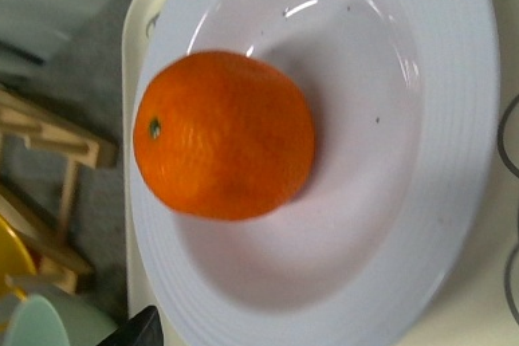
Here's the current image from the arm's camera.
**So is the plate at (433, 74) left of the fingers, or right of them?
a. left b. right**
b

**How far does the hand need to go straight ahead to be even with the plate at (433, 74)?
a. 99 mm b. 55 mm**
a

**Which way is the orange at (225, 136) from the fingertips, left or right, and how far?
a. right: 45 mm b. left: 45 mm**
b

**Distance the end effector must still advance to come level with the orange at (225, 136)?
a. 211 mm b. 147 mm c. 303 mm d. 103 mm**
d

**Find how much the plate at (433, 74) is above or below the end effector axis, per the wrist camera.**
up: 17 mm

